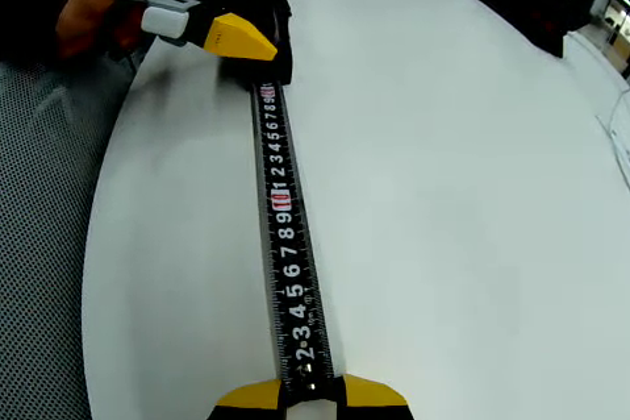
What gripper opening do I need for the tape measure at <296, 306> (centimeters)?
About 2.3cm, judging by the image.
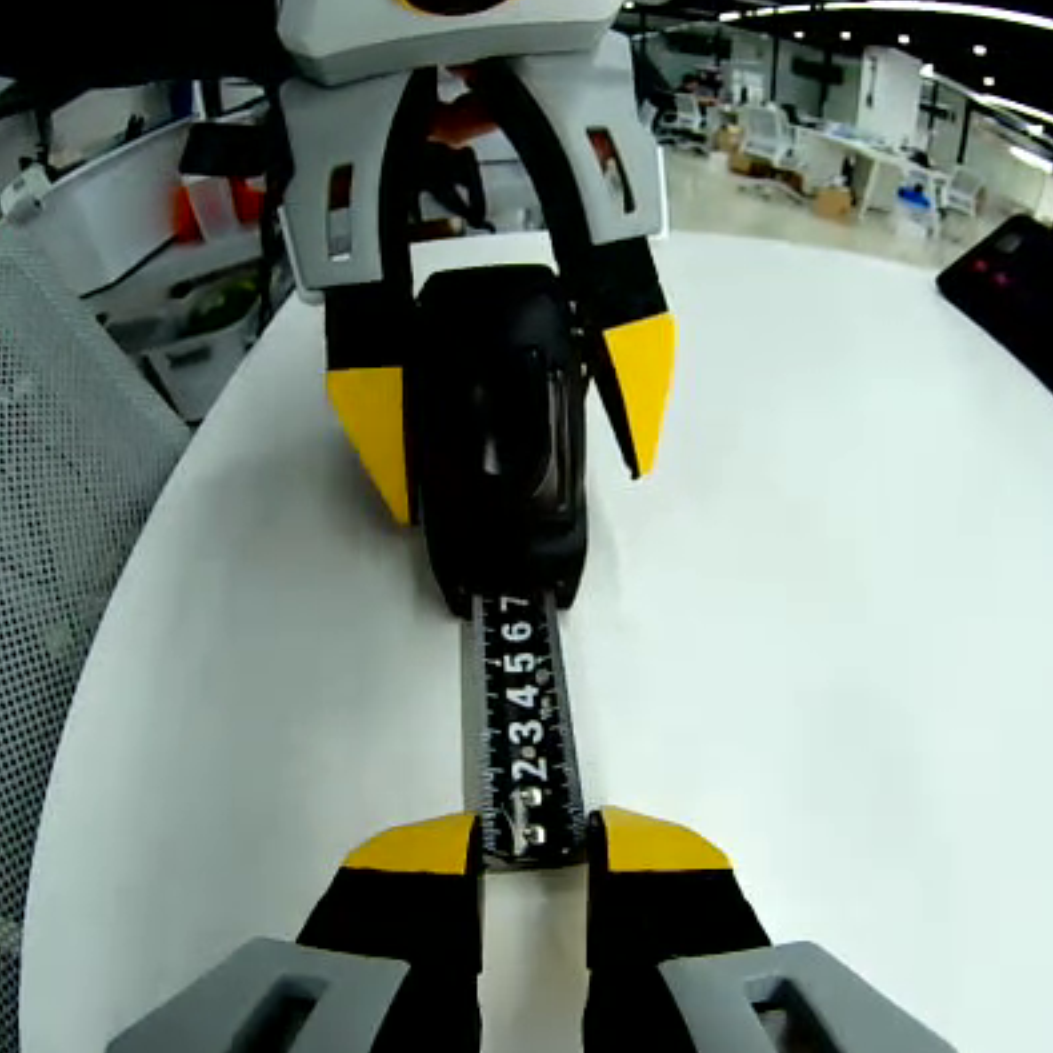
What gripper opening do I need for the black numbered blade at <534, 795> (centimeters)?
About 2.1cm, judging by the image.
